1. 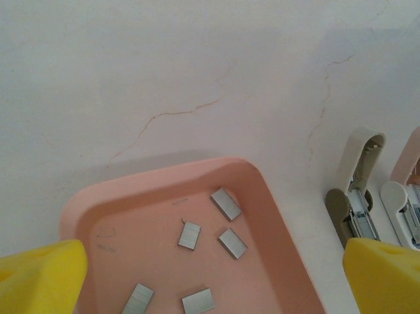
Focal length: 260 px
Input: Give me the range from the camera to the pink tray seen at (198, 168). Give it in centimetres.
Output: It's about 18.4 centimeters away.
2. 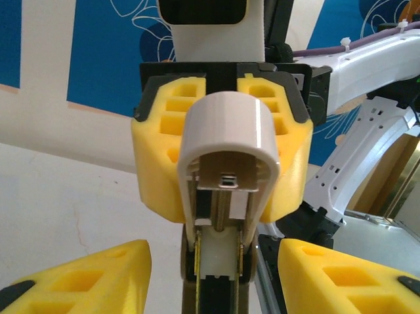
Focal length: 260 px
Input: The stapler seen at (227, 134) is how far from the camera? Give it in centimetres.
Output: The camera is 5.2 centimeters from the stapler seen at (227, 134).
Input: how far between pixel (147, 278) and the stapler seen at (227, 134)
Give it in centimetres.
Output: Approximately 6.7 centimeters.
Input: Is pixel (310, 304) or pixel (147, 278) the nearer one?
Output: I'd say pixel (310, 304).
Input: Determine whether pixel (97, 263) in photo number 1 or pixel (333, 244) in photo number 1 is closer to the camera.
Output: Pixel (97, 263) in photo number 1, it seems.
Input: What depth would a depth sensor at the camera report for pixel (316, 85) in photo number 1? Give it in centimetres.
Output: It's roughly 31.1 centimeters from the lens.
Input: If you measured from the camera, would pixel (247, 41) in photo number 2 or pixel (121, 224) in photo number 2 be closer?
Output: The nearer one is pixel (247, 41) in photo number 2.
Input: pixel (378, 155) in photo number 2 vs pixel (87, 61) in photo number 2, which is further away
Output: I'd go with pixel (87, 61) in photo number 2.
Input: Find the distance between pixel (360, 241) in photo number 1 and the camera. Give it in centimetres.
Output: 8.4 centimeters.
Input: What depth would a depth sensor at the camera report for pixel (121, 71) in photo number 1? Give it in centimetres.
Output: 26.2 centimeters from the camera.
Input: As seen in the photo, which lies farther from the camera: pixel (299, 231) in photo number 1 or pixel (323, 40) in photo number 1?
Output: Pixel (323, 40) in photo number 1 lies farther out.
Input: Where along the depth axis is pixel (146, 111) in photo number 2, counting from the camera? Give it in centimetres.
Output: Close to 10.0 centimeters.
